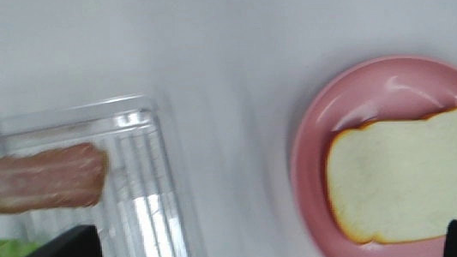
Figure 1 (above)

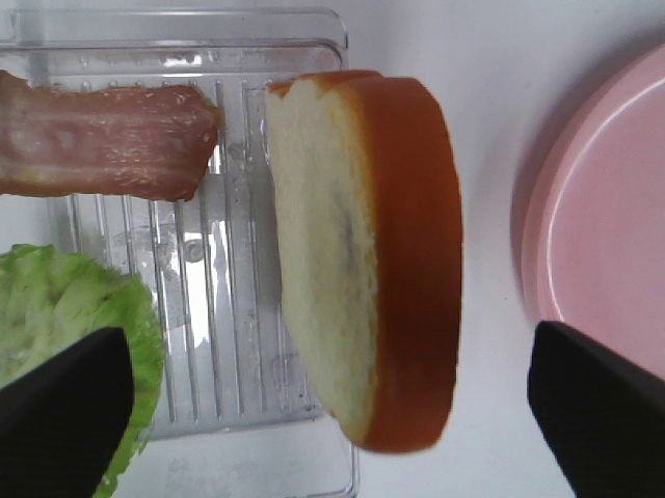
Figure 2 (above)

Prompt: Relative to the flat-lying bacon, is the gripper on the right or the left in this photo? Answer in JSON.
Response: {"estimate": "right"}

